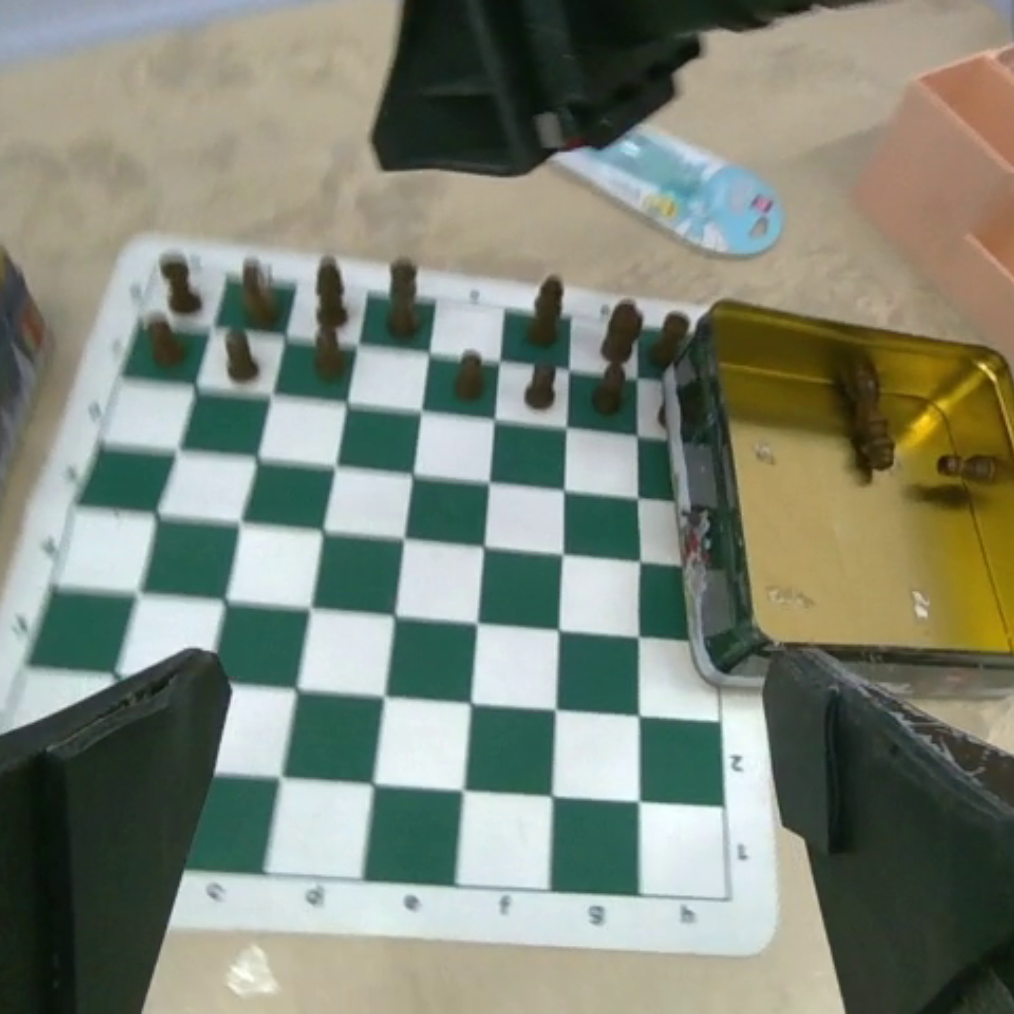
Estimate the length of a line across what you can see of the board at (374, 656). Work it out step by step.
Actual size ≈ 28.3 cm
Edge pixels: (361, 932), (391, 337)
Apparent size = sqrt((391 - 361)^2 + (932 - 337)^2) = 596 px
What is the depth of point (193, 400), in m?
0.442
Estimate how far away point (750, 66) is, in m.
0.638
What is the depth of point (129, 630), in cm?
38.4
